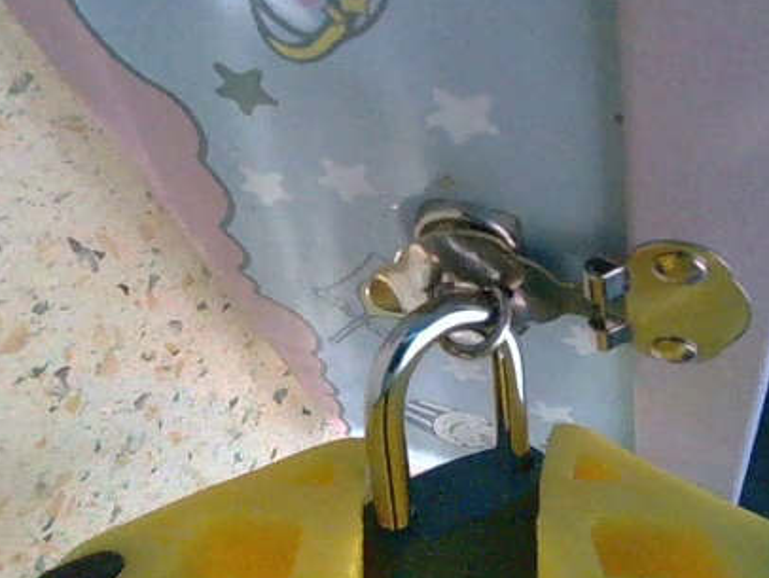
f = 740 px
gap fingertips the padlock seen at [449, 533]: 1.4 cm
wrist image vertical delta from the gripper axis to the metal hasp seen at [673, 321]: 2.4 cm up
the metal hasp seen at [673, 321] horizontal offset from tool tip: 2.5 cm right
